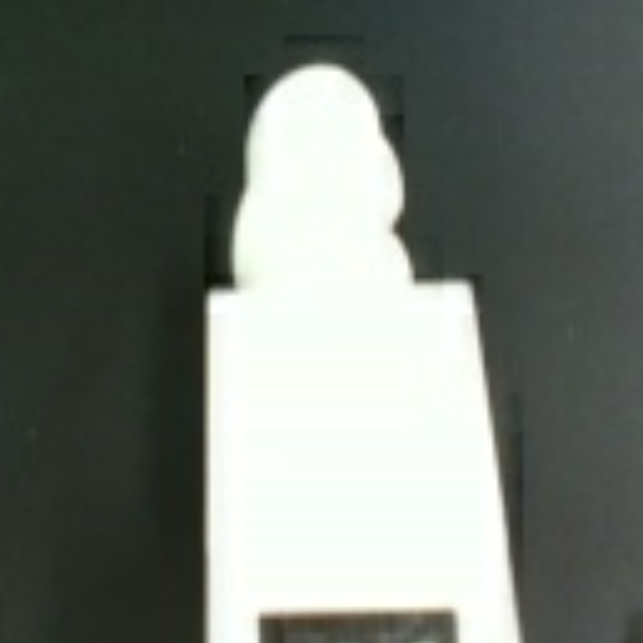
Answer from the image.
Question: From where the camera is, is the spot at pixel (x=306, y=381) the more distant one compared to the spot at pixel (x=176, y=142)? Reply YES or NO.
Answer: NO

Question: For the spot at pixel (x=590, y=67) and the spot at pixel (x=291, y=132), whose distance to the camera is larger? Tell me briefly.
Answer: Looks like the spot at pixel (x=590, y=67).

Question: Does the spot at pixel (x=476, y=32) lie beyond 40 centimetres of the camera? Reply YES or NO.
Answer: NO

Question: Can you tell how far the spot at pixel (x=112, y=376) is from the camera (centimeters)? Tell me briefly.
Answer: Roughly 12.0 centimetres.

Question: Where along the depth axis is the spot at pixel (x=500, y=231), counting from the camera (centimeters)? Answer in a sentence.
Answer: It's roughly 13.5 centimetres from the lens.

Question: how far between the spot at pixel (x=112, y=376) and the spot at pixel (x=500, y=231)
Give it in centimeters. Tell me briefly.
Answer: Best guess: 6.6 centimetres.

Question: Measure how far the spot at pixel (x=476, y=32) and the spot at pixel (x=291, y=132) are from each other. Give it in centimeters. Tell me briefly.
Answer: Somewhere around 6.1 centimetres.

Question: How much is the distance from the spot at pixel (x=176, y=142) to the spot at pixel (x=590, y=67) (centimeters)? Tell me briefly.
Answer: Around 7.6 centimetres.

